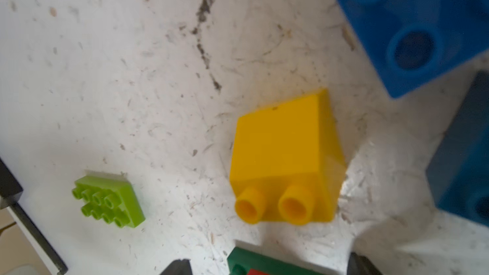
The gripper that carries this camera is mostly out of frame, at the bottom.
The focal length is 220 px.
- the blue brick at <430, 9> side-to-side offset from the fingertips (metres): right: 0.033
